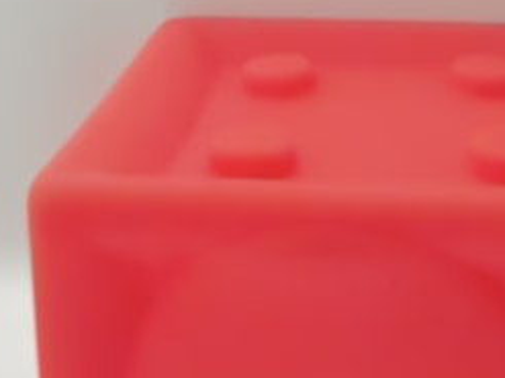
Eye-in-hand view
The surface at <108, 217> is 0.05 metres above the table.
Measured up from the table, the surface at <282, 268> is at 0.05 metres.
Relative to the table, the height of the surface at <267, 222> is 0.05 metres.
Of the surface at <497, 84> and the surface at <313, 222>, the surface at <313, 222> is higher.
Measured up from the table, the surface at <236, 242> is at 0.05 metres.
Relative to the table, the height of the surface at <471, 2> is 0.00 metres.
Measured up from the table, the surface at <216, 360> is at 0.05 metres.
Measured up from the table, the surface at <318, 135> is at 0.04 metres.
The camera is 0.12 metres above the table.
